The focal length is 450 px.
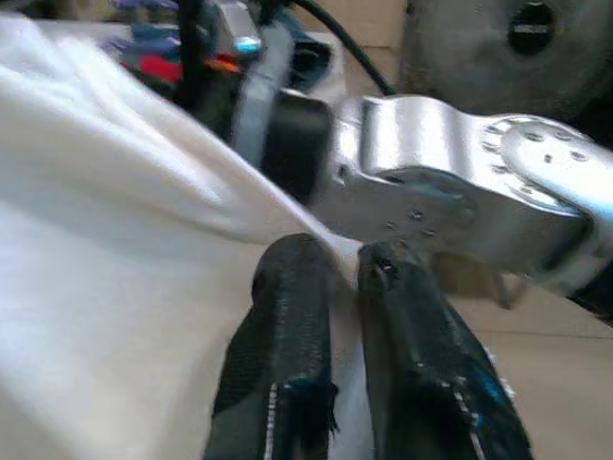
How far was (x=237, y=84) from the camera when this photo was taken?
0.17 m

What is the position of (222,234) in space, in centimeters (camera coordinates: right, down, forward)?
(-2.0, 0.1, 10.4)

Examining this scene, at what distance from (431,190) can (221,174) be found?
8.8 centimetres

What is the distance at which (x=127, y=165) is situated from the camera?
0.326 feet

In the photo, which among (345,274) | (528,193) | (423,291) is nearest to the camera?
(423,291)

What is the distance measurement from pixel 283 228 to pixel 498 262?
4.48 inches

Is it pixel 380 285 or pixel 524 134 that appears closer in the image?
pixel 380 285

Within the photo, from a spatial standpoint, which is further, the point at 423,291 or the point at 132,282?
the point at 132,282

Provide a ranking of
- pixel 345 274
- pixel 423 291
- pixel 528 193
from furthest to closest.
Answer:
1. pixel 528 193
2. pixel 345 274
3. pixel 423 291

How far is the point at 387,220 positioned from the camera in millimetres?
176

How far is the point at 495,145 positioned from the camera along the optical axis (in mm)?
167

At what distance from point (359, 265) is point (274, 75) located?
108mm

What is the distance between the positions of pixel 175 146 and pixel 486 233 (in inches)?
4.67

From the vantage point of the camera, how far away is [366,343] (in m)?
0.08

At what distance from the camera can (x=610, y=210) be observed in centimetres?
15.6

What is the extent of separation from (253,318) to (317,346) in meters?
0.01

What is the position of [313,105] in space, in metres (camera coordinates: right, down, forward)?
(0.002, -0.047, 0.170)

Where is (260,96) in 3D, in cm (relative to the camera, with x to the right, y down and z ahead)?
(-1.7, -4.9, 16.4)

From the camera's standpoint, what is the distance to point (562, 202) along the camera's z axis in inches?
6.25

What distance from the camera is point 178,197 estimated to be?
3.93 inches

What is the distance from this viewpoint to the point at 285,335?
0.06m

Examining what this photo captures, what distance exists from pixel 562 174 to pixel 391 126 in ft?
0.21

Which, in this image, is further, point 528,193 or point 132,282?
point 528,193
